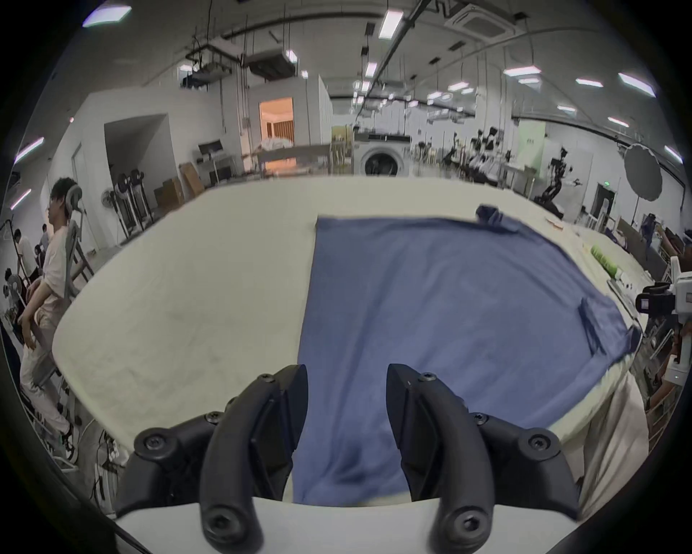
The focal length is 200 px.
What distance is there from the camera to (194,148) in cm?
374.9

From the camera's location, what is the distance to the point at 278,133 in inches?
215.70

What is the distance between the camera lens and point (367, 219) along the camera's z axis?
0.457 m

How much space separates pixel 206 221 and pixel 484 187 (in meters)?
1.414

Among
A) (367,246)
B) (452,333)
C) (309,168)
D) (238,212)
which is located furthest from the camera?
(309,168)

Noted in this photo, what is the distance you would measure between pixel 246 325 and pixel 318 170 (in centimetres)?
538.5

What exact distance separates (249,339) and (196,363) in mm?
73

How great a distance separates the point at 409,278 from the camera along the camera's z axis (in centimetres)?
29.7

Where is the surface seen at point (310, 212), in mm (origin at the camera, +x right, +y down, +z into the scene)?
(-100, -179, 537)

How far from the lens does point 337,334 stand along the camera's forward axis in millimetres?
223

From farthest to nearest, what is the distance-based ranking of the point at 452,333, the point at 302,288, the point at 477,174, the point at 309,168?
1. the point at 309,168
2. the point at 477,174
3. the point at 302,288
4. the point at 452,333

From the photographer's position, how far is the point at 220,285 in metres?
0.289

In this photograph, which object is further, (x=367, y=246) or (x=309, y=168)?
(x=309, y=168)

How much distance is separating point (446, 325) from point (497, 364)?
0.082 metres

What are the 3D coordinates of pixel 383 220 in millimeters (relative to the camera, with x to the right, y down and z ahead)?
(84, -128, 448)

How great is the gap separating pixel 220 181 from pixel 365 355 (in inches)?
247.38

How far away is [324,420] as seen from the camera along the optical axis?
0.151m

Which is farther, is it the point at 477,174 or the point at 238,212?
the point at 477,174

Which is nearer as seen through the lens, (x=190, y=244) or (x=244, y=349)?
(x=244, y=349)

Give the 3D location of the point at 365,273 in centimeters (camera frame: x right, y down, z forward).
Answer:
(2.9, -0.6, 30.6)

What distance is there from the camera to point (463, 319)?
234mm

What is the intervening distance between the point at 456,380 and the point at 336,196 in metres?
0.637

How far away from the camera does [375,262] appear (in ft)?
1.077
